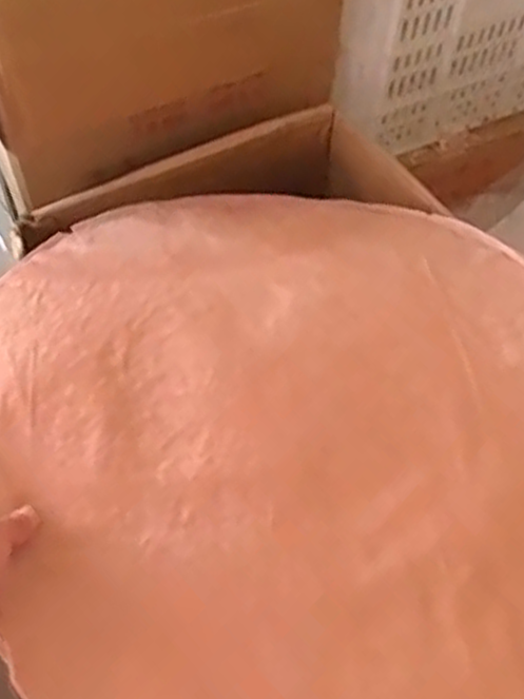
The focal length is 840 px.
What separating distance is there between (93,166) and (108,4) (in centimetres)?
22.5

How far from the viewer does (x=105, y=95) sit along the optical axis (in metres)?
0.872

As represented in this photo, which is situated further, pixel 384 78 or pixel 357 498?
pixel 384 78

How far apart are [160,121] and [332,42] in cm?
22.2

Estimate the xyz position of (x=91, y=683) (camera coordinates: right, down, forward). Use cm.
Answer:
(-10.9, 20.8, 56.2)

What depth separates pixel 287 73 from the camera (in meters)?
0.962

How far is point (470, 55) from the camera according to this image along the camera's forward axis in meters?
1.106

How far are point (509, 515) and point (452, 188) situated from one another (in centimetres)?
71.5

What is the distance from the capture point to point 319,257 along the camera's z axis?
2.589ft

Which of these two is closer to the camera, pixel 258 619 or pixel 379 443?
pixel 258 619

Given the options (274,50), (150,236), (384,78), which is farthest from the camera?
(384,78)

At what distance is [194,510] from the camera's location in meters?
0.627

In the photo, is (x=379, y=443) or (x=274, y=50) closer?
(x=379, y=443)

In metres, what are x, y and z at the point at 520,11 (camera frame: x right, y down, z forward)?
(0.337, -0.441, 1.076)

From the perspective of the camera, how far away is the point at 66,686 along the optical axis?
55.8cm

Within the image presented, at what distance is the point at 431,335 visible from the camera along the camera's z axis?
0.725m

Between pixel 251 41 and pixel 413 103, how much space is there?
1.044 ft

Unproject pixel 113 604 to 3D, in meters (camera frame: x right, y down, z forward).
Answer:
(-0.101, 0.169, 0.590)

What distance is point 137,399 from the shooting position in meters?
0.675

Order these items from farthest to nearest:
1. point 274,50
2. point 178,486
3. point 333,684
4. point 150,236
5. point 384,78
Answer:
point 384,78 → point 274,50 → point 150,236 → point 178,486 → point 333,684

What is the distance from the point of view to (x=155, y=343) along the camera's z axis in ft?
2.315

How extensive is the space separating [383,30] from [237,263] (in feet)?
1.309

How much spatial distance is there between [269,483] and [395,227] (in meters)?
0.305
